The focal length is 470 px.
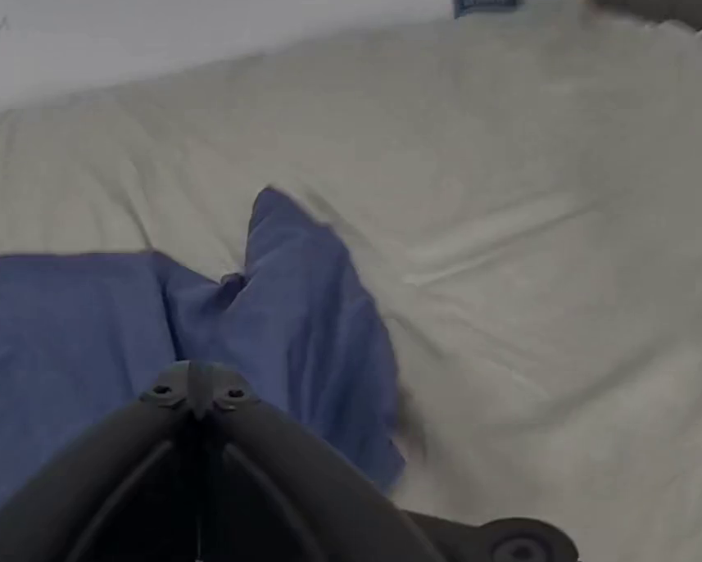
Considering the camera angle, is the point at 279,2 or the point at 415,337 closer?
the point at 415,337

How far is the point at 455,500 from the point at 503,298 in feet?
0.554

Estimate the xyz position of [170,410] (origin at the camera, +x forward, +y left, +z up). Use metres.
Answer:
(0.090, 0.035, -0.028)

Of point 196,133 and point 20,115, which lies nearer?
point 196,133

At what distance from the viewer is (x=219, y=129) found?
2.199 feet

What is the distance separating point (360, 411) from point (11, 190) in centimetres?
66.3

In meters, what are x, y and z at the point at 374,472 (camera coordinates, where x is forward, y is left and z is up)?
(0.291, -0.021, -0.122)

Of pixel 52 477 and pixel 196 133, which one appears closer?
pixel 52 477

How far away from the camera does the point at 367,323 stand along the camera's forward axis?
369 mm

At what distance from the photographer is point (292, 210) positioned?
469 mm

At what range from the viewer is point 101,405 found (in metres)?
0.335

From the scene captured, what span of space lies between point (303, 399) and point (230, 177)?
0.340 meters

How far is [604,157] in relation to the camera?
489mm

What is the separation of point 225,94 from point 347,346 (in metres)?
0.618

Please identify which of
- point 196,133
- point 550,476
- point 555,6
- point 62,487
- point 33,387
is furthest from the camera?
point 555,6

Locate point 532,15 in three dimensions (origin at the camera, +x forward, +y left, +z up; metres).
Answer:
(0.873, -0.434, 0.526)

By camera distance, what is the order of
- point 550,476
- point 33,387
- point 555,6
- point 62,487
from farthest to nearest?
point 555,6
point 33,387
point 550,476
point 62,487

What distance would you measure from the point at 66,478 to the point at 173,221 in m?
0.481

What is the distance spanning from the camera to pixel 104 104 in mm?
854

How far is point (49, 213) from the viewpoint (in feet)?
1.795

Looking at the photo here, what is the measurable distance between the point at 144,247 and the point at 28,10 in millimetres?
961

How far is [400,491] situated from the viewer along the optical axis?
11.64 inches

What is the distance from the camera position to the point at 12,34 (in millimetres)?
886
